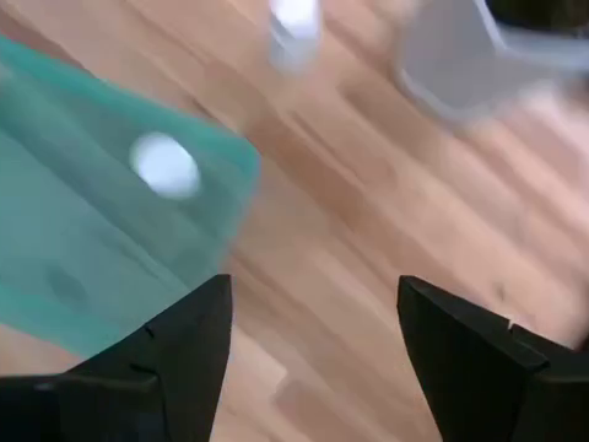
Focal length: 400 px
[request] If I'm looking through this camera, how far away is the point at pixel 293,33? In cm, please. Answer in JSON.
[reply] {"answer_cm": 30.7}
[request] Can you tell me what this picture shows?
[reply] It's a blurry view from above of a wood-patterned surface with a green tray-like object holding a small white item, a small white object near the top, a grey container-like object at the upper right, and two dark gripper fingers at the bottom.
[request] Can you tell how far the spot at pixel 140,17 is from the camera? In cm, please. Answer in JSON.
[reply] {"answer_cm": 35.3}
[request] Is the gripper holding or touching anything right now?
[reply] Nothing that I can see
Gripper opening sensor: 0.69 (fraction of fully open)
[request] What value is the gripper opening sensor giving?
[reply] 0.69 of fully open
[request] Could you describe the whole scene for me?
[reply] Two black gripper fingers reach in from the bottom edge over a surface with a light and reddish-brown wood pattern. On the left is a translucent-looking green tray or bin with a white roundish thing in it, and a small white and grey object sits near the top. A grey container-like object with something dark in it is partly visible at the upper right, and the whole image is blurry.
[request] how far away is the spot at pixel 330,364 from the camera in this shot
In cm, please. Answer in JSON.
[reply] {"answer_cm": 34.7}
